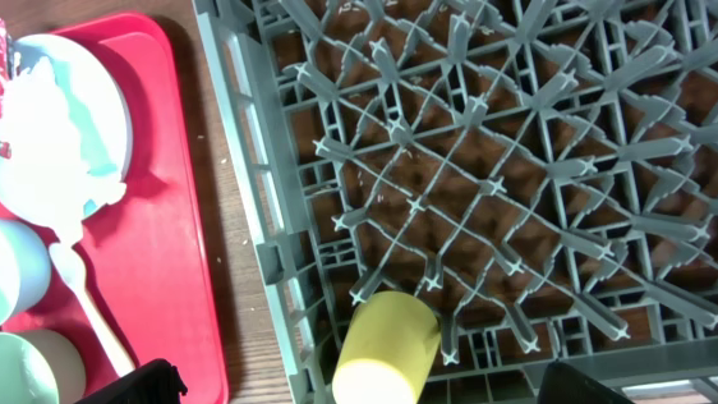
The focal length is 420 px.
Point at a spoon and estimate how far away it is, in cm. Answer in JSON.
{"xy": [68, 261], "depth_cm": 42.8}
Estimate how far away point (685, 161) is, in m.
0.300
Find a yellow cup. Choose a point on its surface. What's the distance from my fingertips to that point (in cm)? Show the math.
Where the fingertips would meet: at (356, 381), depth ≈ 9.5 cm
Yellow cup: at (394, 334), depth ≈ 29.1 cm
Ahead = object depth - fingertip depth = 29.1 - 9.5 = 19.6 cm
Right of the fingertips ≈ 2.6 cm
Down from the fingertips ≈ 3.9 cm
Straight-line distance = sqrt(ahead^2 + right^2 + down^2) = sqrt(19.6^2 + 2.6^2 + 3.9^2) = 20.2 cm
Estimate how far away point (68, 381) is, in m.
0.420
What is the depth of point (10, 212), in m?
0.450
